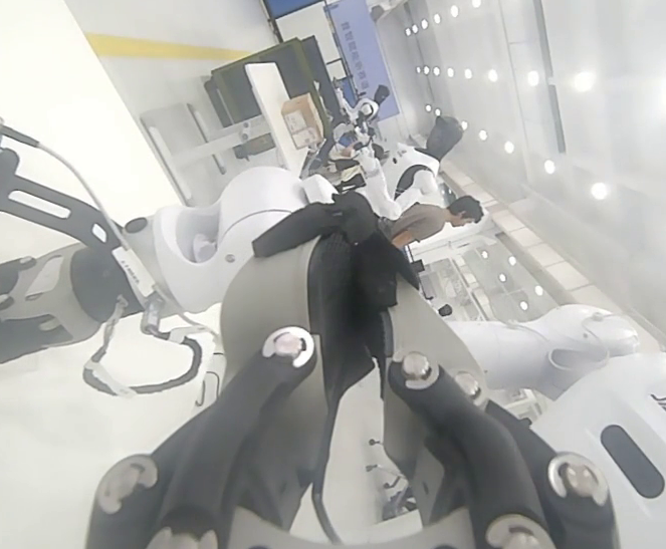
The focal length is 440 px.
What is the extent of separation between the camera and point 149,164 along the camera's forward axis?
76.7 centimetres

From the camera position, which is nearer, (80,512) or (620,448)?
(620,448)

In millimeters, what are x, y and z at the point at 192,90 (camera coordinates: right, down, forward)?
(-907, -1221, 2951)

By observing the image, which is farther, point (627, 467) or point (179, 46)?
point (179, 46)

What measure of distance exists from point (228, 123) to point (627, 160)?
4648 millimetres

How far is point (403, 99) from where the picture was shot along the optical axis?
663.4cm

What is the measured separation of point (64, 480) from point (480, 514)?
0.472 metres

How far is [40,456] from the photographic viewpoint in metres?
0.418

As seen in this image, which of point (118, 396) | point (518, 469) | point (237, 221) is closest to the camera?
point (518, 469)

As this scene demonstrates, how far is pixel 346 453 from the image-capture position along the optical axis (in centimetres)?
359.2

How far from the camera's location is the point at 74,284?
307mm

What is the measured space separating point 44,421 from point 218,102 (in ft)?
9.968

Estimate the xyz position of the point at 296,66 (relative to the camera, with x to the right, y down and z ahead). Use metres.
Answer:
(-0.225, -1.391, 2.917)

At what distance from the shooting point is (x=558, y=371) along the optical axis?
587 millimetres

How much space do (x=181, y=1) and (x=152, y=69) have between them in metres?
1.201

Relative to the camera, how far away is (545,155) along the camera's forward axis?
6.202m

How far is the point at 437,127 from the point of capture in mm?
2529
